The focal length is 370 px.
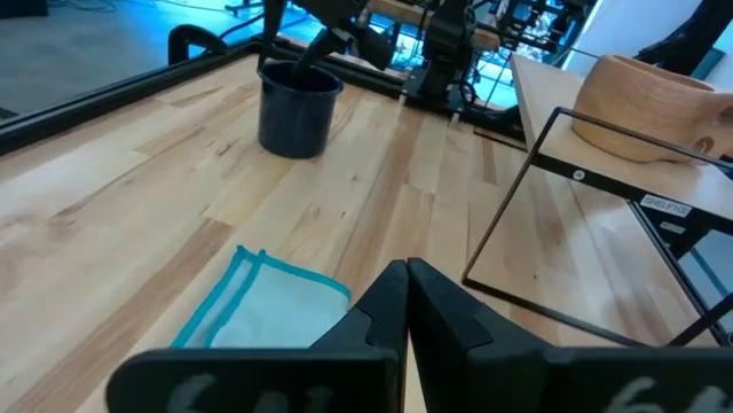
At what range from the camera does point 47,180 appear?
329mm

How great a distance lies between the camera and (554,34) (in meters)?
2.016

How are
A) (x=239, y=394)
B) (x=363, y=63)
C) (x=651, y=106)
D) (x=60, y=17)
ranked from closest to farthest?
(x=239, y=394) < (x=651, y=106) < (x=363, y=63) < (x=60, y=17)

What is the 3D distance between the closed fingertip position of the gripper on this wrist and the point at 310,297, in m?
0.181

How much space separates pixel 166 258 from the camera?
297 mm

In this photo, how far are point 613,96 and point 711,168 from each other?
15.2 cm

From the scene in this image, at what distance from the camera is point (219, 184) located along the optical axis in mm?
387

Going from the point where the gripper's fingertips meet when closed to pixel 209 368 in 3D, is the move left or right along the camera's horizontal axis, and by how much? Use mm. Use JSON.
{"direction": "left", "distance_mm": 25}

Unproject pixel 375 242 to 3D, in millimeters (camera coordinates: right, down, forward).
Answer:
(5, 32, 377)

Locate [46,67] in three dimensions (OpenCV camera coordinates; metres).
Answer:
(-1.921, -0.850, 2.179)

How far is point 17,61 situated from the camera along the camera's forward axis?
2.148m

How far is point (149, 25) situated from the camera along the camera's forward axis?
10.364ft

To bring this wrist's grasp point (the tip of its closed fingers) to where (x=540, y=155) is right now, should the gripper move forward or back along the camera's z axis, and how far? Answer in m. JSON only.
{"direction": "forward", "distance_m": 0.167}

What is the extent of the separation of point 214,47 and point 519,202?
0.559m

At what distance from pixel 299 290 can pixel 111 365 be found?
12.3 cm

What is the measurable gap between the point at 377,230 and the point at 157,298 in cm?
21.0

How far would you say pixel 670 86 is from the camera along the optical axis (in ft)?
0.892

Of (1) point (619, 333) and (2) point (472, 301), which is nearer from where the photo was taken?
(2) point (472, 301)

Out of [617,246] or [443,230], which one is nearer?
[443,230]

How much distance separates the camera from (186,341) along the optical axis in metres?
0.236

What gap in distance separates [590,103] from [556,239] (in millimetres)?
206

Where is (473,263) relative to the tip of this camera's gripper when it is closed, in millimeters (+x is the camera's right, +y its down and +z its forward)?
(89, 31, 245)

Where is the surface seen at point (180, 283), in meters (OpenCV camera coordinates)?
(-0.145, 0.056, 0.282)

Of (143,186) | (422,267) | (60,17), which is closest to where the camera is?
(422,267)

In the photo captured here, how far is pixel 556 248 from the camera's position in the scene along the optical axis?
0.452 metres

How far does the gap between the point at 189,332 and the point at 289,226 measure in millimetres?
144

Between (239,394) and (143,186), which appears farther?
(143,186)
